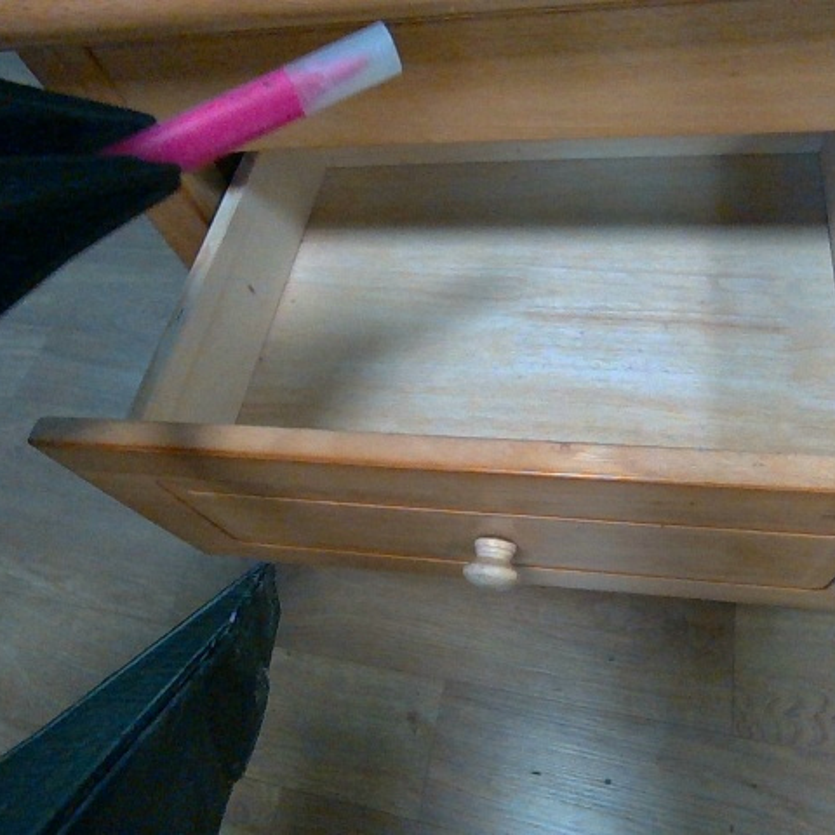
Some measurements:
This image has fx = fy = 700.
The estimated length of the marker is 0.079 m.
Between the marker and the drawer, the one that comes first in depth is the marker.
